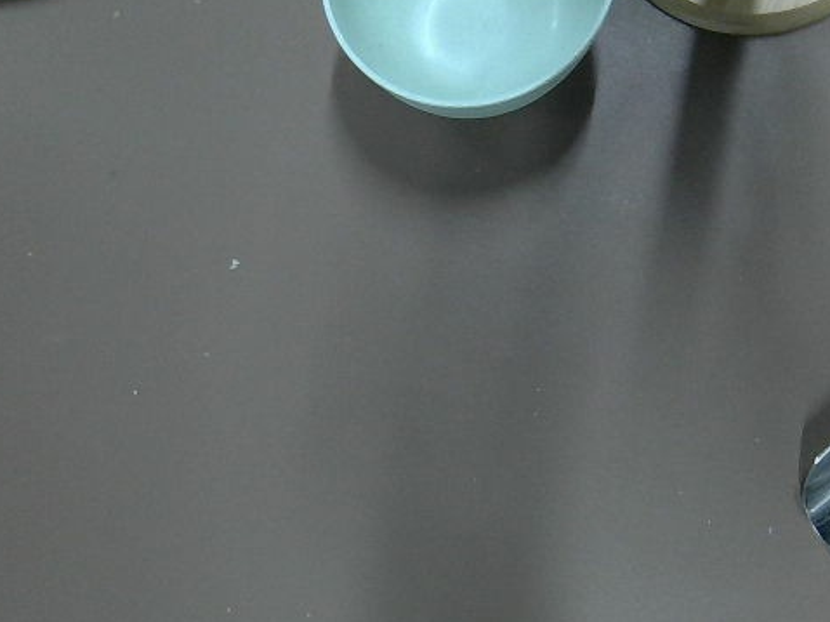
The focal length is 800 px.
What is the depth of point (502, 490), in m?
0.391
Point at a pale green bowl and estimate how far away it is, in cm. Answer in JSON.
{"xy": [466, 32], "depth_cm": 40.6}
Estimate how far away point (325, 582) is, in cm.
39.6
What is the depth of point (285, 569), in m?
0.399
